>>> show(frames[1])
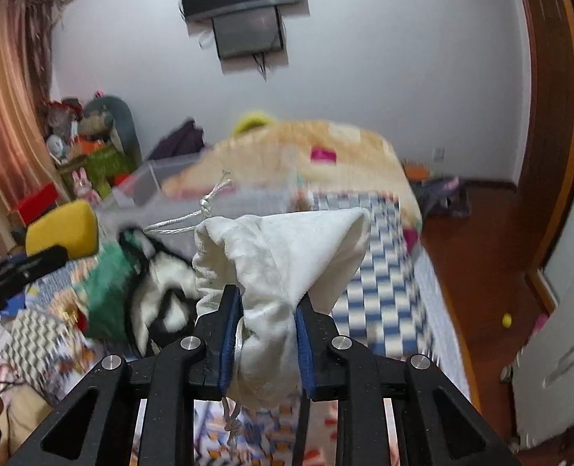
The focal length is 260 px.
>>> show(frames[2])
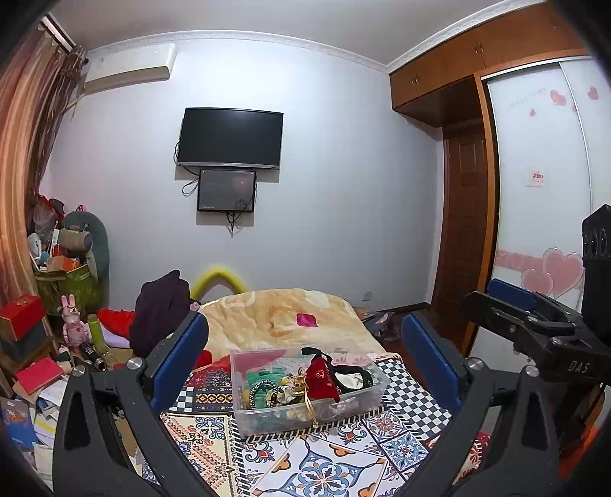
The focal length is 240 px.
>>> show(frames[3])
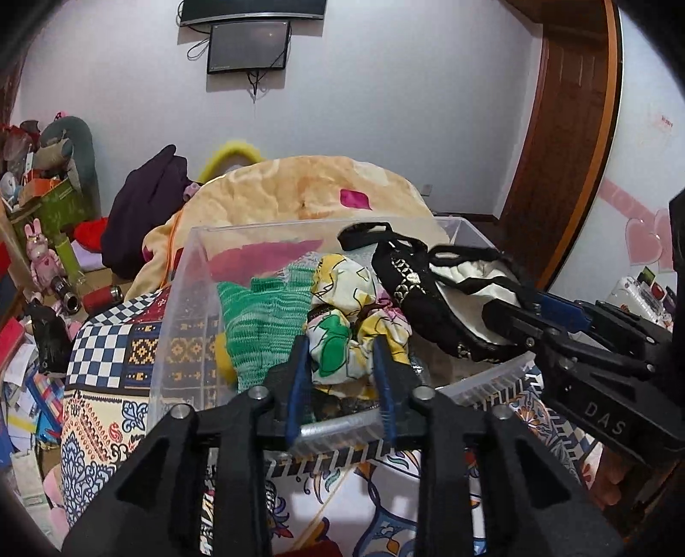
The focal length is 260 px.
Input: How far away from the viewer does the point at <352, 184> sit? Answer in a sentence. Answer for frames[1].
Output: From the lens, the point at <352, 184> is about 66.6cm away.
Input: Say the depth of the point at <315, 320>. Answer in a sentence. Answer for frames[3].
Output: Along the camera's viewing axis, the point at <315, 320> is 12.5cm out.
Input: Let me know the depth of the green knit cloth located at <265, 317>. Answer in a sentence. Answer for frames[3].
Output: The range from the camera to the green knit cloth located at <265, 317> is 13.9cm.
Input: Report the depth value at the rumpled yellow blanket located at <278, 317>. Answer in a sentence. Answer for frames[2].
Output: The rumpled yellow blanket located at <278, 317> appears at a camera distance of 91.0cm.
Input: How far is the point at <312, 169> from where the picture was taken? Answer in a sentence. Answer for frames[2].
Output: The point at <312, 169> appears at a camera distance of 173.7cm.
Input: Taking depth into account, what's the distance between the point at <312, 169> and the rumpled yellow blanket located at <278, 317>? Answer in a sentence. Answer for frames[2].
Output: The segment joining the point at <312, 169> and the rumpled yellow blanket located at <278, 317> has a length of 121.5cm.
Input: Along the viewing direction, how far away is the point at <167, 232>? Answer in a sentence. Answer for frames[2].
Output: The estimated depth of the point at <167, 232> from the camera is 146.2cm.
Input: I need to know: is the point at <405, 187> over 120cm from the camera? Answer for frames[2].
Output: Yep
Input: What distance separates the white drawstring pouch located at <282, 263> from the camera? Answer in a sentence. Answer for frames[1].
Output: The distance from the camera to the white drawstring pouch located at <282, 263> comes out to 11.1cm.
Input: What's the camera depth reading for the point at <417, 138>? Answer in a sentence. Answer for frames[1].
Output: The range from the camera to the point at <417, 138> is 153.6cm.
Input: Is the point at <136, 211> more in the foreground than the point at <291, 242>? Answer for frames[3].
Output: Nope
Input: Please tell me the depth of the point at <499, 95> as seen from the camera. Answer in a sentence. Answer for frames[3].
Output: Seen from the camera, the point at <499, 95> lies at a depth of 136.9cm.
